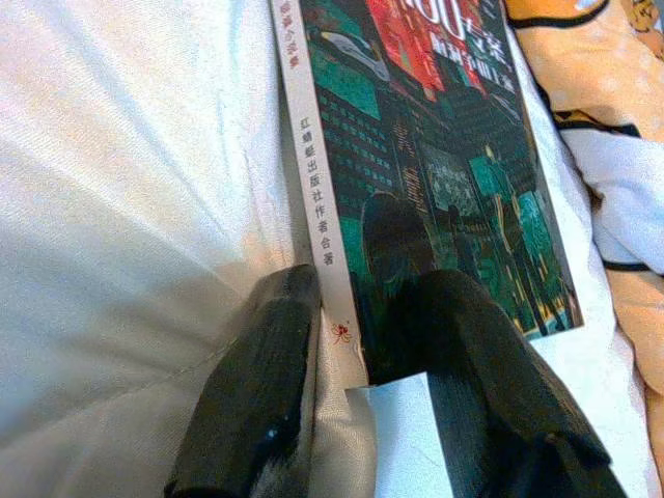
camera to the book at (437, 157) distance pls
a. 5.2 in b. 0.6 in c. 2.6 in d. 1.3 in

a.

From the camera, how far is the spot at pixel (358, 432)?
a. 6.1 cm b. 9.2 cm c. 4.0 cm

b.

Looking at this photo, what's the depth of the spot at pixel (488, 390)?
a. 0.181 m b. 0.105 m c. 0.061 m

c.

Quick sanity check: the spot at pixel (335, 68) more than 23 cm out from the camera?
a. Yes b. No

b.

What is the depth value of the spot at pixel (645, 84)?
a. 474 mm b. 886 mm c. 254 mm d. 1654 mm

c.

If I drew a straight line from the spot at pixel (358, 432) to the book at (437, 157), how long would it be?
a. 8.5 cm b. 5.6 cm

a.

